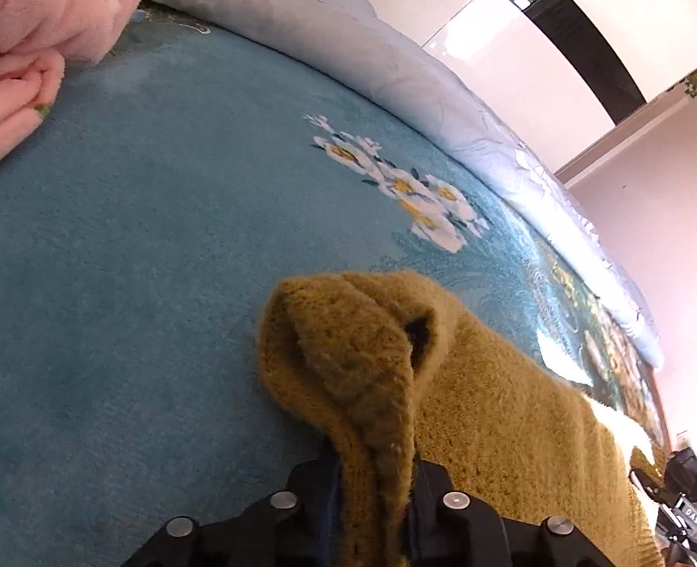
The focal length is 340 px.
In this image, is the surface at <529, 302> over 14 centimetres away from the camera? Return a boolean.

True

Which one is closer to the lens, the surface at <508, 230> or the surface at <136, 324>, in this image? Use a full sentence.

Of the surface at <508, 230> and the surface at <136, 324>, the camera is closer to the surface at <136, 324>.

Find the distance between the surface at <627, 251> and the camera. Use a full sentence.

The depth of the surface at <627, 251> is 226.1 centimetres.

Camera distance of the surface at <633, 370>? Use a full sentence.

In this image, the depth of the surface at <633, 370> is roughly 61.3 centimetres.

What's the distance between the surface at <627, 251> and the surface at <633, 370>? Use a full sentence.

The direct distance between the surface at <627, 251> and the surface at <633, 370> works out to 243.2 centimetres.

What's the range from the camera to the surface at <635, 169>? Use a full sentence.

The surface at <635, 169> has a depth from the camera of 243.4 centimetres.

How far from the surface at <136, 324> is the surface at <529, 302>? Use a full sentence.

From the surface at <529, 302> to the surface at <136, 324> it is 35.1 centimetres.

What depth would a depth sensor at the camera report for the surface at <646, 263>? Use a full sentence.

Looking through the camera, the surface at <646, 263> is about 204.1 centimetres away.

